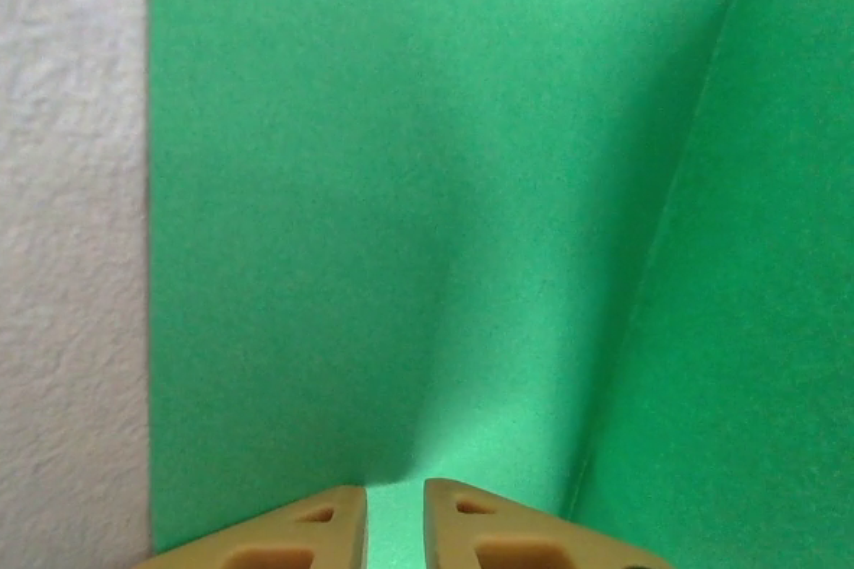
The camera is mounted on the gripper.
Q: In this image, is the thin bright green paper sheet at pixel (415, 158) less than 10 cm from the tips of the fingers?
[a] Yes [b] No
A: [a] Yes
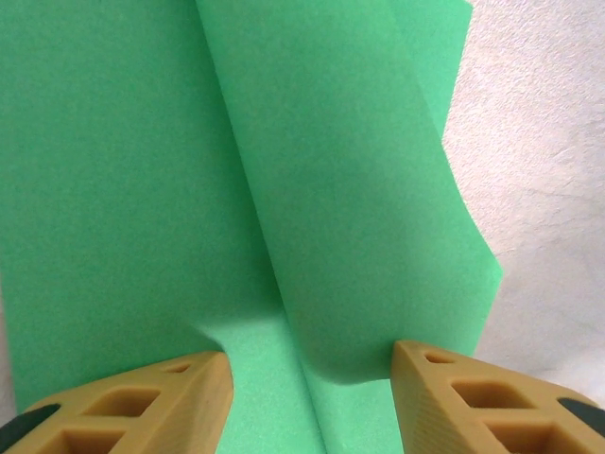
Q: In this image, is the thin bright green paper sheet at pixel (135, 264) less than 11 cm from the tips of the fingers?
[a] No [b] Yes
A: [b] Yes
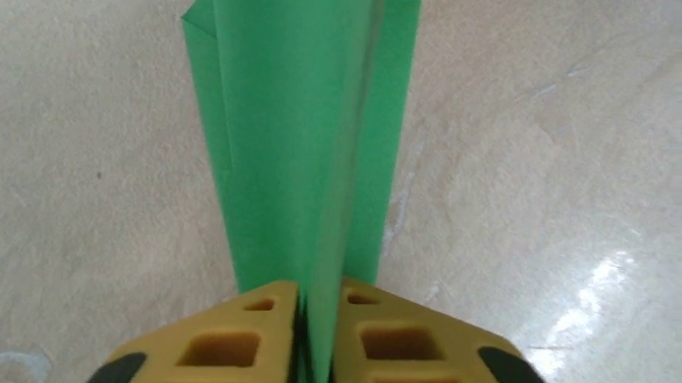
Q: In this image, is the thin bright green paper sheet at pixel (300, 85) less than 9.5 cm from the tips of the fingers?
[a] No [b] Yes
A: [b] Yes
